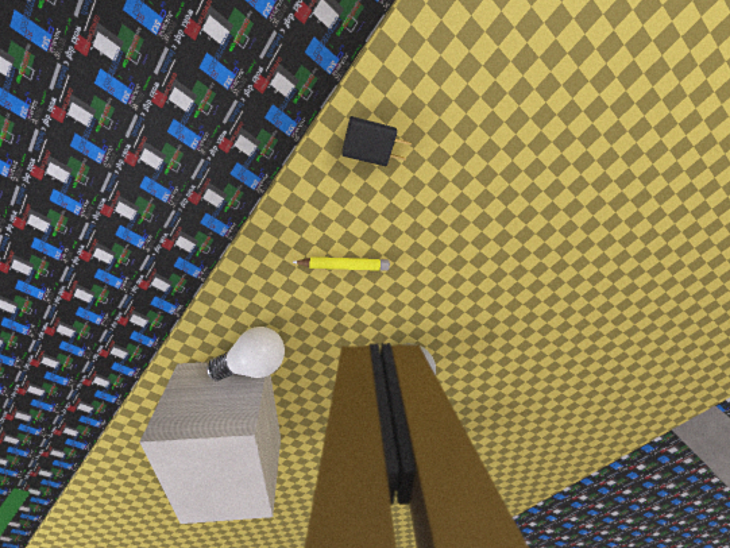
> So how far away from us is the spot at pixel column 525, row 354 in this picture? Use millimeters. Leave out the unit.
445
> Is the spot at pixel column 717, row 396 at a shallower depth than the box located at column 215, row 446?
no
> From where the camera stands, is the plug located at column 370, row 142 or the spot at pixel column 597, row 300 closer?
plug located at column 370, row 142
